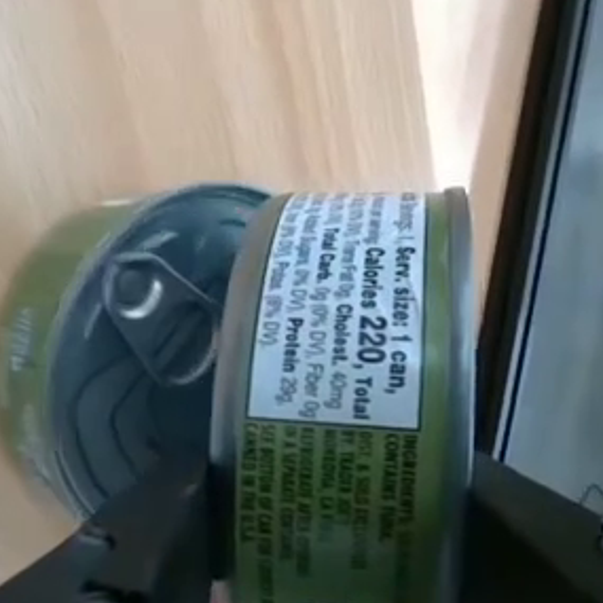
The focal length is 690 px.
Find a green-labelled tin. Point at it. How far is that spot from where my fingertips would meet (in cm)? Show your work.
Where the fingertips would meet: at (303, 473), depth ≈ 10.9 cm
Green-labelled tin: at (341, 403), depth ≈ 8.9 cm
Forward = object depth − fingertip depth = 8.9 − 10.9 = -2.0 cm
Right of the fingertips ≈ 0.3 cm
Down from the fingertips ≈ -1.2 cm
Distance = √(forward² + right² + down²) = √((-2.0)² + 0.3² + (-1.2)²) = 2.4 cm
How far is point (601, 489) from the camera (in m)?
2.443
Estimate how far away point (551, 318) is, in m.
2.094
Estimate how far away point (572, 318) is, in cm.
217.2
